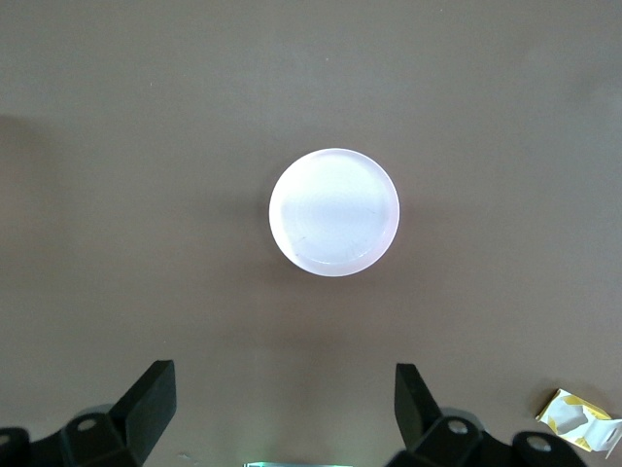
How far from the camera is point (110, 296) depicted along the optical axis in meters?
0.584

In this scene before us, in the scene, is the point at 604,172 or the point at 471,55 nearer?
the point at 471,55

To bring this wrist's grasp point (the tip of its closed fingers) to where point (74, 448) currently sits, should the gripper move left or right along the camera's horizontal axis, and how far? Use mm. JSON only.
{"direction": "left", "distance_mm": 51}

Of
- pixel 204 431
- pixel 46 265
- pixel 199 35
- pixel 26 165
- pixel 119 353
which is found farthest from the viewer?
pixel 204 431

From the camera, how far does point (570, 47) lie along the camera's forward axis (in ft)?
1.625

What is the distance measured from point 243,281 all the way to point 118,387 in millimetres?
292

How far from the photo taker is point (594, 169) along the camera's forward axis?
1.756 ft

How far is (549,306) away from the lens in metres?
0.589

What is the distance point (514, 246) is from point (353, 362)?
1.014ft

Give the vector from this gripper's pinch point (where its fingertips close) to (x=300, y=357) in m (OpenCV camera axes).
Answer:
(-0.010, 0.139, 0.447)

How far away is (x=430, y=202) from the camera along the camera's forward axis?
21.54 inches

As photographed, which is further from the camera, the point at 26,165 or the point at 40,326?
the point at 40,326

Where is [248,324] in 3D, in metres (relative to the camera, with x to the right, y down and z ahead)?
(-0.103, 0.142, 0.596)

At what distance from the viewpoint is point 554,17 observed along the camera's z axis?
0.486 meters

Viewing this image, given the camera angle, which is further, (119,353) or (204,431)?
(204,431)

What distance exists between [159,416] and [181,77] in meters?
0.477

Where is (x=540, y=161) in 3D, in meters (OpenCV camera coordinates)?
(0.324, -0.106, 0.532)

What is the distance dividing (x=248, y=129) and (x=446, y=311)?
1.337ft

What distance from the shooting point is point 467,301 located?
586 mm

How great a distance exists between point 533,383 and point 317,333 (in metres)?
0.374

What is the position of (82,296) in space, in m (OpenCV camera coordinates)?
(-0.362, 0.096, 0.584)

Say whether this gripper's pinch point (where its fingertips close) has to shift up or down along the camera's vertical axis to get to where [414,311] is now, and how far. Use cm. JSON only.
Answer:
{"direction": "down", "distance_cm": 6.1}

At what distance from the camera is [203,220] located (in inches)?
21.78

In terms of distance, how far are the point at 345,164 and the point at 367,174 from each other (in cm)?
3.4

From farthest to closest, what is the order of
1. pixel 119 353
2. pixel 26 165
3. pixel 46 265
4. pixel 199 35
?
pixel 119 353
pixel 46 265
pixel 26 165
pixel 199 35

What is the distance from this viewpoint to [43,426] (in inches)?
25.45

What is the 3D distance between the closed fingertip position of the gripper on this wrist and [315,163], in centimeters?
39.7
